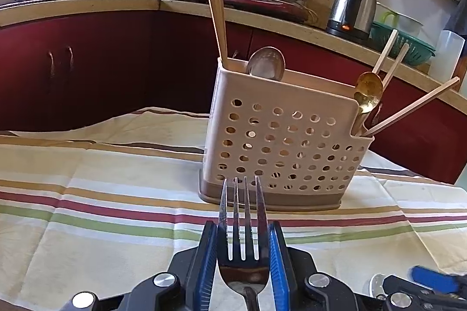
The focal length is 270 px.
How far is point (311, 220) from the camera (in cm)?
30.1
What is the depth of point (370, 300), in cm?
7.1
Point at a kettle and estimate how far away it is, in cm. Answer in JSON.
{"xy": [353, 11], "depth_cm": 67.2}
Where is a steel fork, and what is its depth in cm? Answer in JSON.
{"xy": [246, 276], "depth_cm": 10.7}
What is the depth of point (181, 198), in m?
0.28
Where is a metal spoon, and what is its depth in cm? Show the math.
Location: (265, 64)
Edges: (249, 58), (285, 66)
Apparent span = sqrt((285 - 249)^2 + (66 - 58)^2) = 37 px
Physical span: about 3.6 cm
Depth = focal length * physical span / apparent span = 270 * 3.6 / 37 = 26.3 cm
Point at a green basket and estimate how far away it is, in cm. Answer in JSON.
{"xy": [421, 52], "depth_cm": 73.8}
